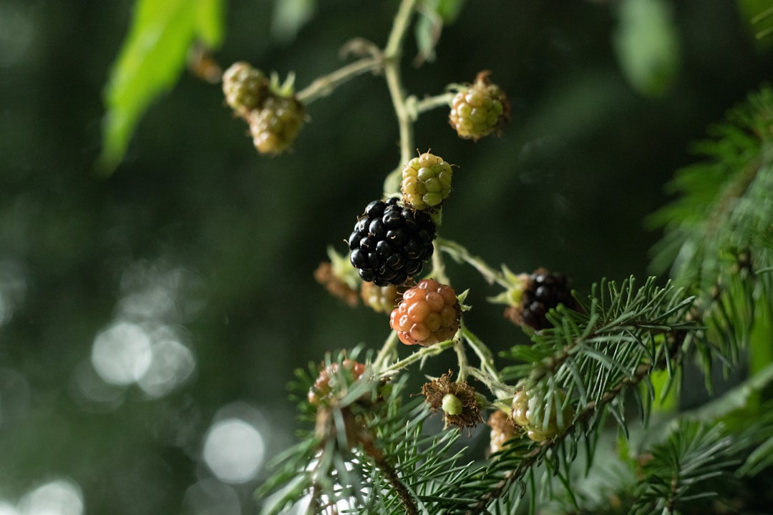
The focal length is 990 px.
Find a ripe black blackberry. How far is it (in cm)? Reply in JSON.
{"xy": [390, 242], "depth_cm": 16.9}
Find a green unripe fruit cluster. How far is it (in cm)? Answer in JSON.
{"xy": [263, 107], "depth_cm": 22.1}
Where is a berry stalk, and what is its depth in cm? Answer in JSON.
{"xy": [338, 79], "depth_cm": 22.0}
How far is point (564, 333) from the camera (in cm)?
15.3
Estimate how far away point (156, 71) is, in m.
0.286
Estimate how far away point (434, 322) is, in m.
0.160
